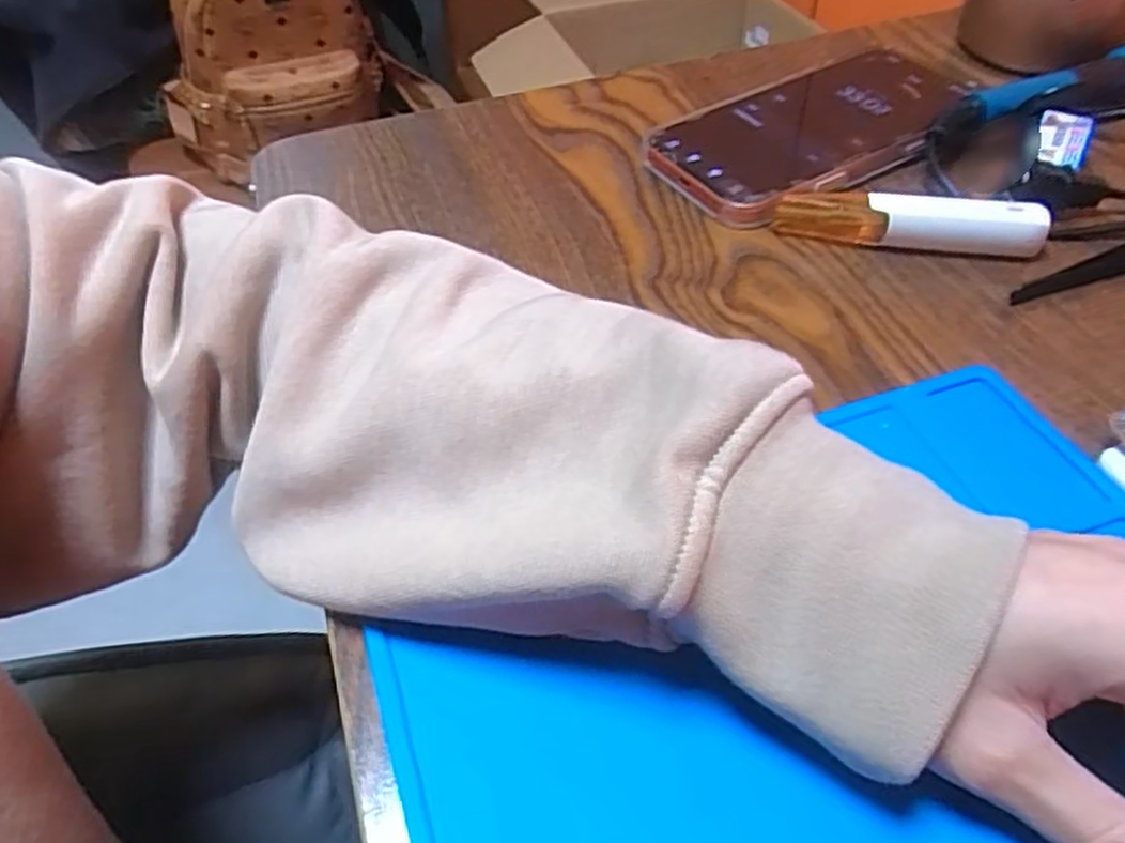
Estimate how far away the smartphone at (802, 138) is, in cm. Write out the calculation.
Edge pixels: (675, 190), (953, 80)
Actual size across the line of sight: about 14.5 cm
Apparent size = sqrt((953 - 675)^2 + (190 - 80)^2) = 299 px
Focal length: about 810 px
Distance = focal length * actual size / apparent size = 810 * 14.5 / 299 = 39.3 cm
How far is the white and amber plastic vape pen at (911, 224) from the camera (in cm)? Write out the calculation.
Edge pixels: (775, 212), (1049, 232)
Actual size across the line of sight: about 11.5 cm
Apparent size = sqrt((1049 - 775)^2 + (232 - 212)^2) = 275 px
Distance = focal length * actual size / apparent size = 810 * 11.5 / 275 = 33.9 cm
